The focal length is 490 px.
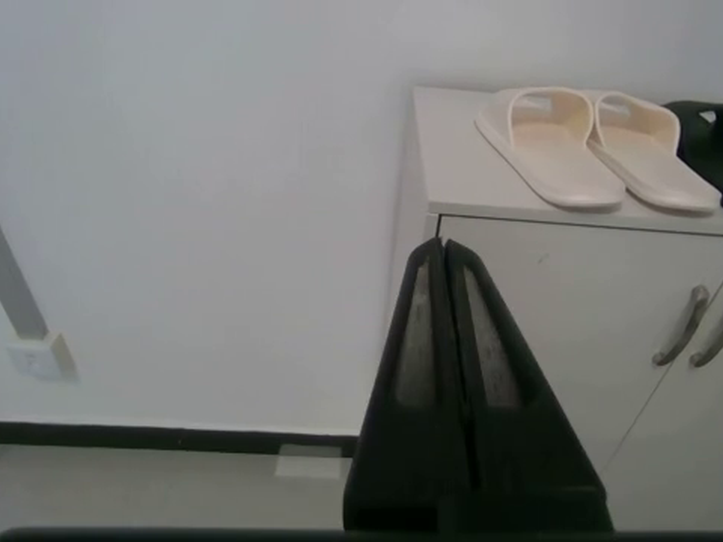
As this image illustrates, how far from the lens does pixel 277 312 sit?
577 millimetres

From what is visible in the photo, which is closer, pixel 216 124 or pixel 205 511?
pixel 216 124

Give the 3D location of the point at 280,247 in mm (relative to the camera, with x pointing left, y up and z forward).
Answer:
(84, 25, 526)

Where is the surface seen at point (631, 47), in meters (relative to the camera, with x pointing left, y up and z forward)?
(-0.244, 0.202, 0.417)

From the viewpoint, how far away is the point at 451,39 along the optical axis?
1.356ft

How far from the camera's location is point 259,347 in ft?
2.000

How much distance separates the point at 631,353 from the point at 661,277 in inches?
2.64

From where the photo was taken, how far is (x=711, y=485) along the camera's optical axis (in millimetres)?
435

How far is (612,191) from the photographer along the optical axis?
25.8cm

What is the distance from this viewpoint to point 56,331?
0.597 metres

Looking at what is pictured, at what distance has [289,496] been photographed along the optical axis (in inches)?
27.15

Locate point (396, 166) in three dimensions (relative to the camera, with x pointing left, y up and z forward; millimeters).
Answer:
(-35, 101, 471)

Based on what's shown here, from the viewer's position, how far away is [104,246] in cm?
52.8

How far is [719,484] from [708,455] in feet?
0.196

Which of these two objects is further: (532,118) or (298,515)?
(298,515)

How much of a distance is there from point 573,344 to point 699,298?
8.4 centimetres

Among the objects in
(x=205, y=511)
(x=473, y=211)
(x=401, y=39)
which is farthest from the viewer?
(x=205, y=511)

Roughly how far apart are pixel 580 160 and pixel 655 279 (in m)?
0.088

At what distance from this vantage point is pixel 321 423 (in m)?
0.700

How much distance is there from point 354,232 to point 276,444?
0.373 m

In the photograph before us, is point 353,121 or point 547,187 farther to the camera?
point 353,121

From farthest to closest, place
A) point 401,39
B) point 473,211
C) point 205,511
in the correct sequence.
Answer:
point 205,511
point 401,39
point 473,211

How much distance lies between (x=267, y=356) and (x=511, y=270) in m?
0.408
